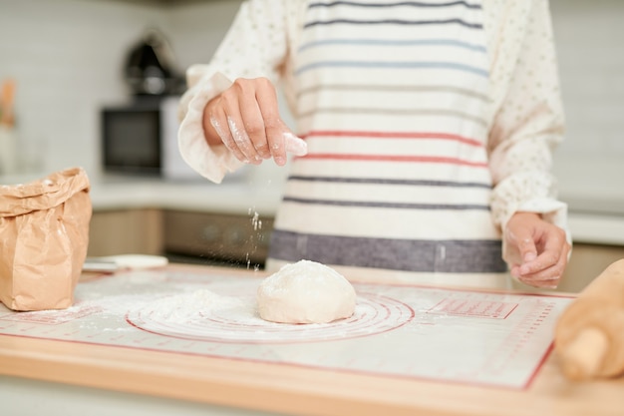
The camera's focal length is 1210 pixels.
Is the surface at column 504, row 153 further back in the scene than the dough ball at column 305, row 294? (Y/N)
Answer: Y
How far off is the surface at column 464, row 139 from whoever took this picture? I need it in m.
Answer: 2.05 m
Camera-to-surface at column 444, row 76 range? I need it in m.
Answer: 2.02 m
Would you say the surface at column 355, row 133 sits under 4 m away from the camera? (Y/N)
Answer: Y
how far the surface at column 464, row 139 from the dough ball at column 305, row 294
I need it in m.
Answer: 0.62 m
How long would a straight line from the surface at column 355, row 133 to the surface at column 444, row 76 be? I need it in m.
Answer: 0.18 m
